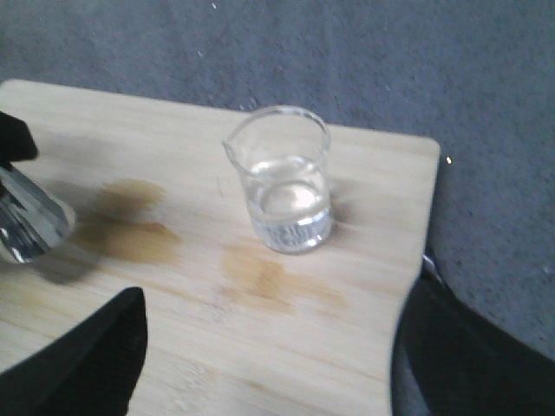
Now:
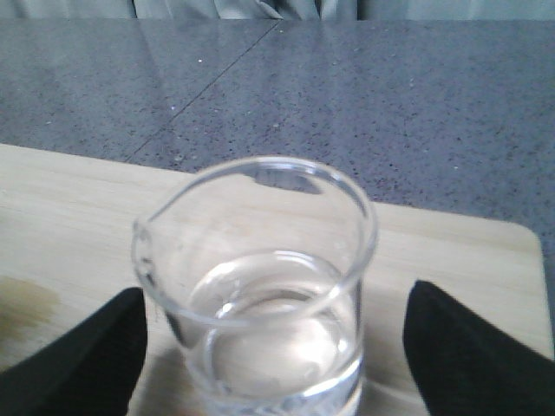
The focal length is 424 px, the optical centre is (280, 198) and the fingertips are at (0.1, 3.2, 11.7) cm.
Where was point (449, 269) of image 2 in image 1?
[384, 166]
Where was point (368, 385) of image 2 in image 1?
[334, 223]
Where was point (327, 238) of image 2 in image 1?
[309, 148]
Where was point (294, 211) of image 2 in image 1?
[294, 134]
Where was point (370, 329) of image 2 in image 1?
[336, 198]
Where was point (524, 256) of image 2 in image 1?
[429, 157]
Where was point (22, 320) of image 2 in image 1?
[147, 200]
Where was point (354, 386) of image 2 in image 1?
[327, 223]
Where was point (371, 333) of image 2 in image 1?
[337, 199]
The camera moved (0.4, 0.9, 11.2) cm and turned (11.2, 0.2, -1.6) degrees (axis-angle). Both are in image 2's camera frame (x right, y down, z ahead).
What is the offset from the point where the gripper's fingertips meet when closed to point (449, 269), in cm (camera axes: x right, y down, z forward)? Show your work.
Match in image 1: (384, 166)
Lens distortion: small
Corrected for the turn = (384, 166) rotated by (-11.2, -0.2, 1.6) degrees = (383, 252)
Parallax in x = 383 - 449 = -66 px
Pixels from centre = 383 - 280 = 103 px
Depth = (focal length * move right - pixels from centre * move ahead) / parallax = (424 * 0.4 - 103 * 11.2) / (-66) = (169.6 - 1153.6) / (-66) = -984 / (-66) = 14.9 cm
Right of the camera = (x - centre x) * depth / focal length = (449 - 280) * 14.9 / 424 = 5.9 cm
Down from the camera = (y - centre y) * depth / focal length = (269 - 198) * 14.9 / 424 = 2.5 cm
Offset = (right, down, depth) - fingertips = (5.9, 2.5, 14.9) - (0.1, 3.2, 11.7) = (5.8, -0.7, 3.2) cm
Would closing now pinch that exact spot? no
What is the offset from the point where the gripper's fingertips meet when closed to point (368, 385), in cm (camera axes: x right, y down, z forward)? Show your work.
Match in image 1: (334, 223)
Lens distortion: small
Corrected for the turn = (334, 223) rotated by (-11.2, -0.2, 1.6) degrees = (332, 310)
Parallax in y = 310 - 385 = -75 px
Pixels from centre = 310 - 198 = 112 px
Depth = (focal length * move down - pixels from centre * move ahead) / parallax = (424 * 0.9 - 112 * 11.2) / (-75) = (381.6 - 1254.4) / (-75) = -872.8 / (-75) = 11.6 cm
Right of the camera = (x - centre x) * depth / focal length = (368 - 280) * 11.6 / 424 = 2.4 cm
Down from the camera = (y - centre y) * depth / focal length = (385 - 198) * 11.6 / 424 = 5.1 cm
Offset = (right, down, depth) - fingertips = (2.4, 5.1, 11.6) - (0.1, 3.2, 11.7) = (2.3, 1.9, -0.1) cm
Would closing now pinch that exact spot? maybe
